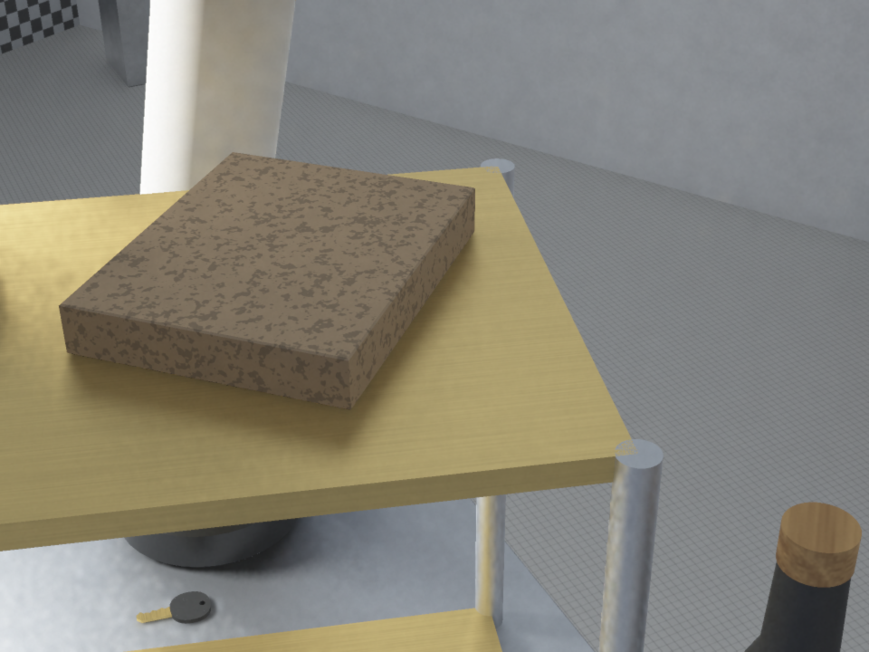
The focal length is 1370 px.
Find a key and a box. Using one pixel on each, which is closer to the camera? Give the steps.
Key: at (181, 608), depth ≈ 91.2 cm
Box: at (275, 278), depth ≈ 58.0 cm
Comparison: 58.0 < 91.2
Closer: box
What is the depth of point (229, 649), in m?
0.867
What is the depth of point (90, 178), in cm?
355.7
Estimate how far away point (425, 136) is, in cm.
377.3
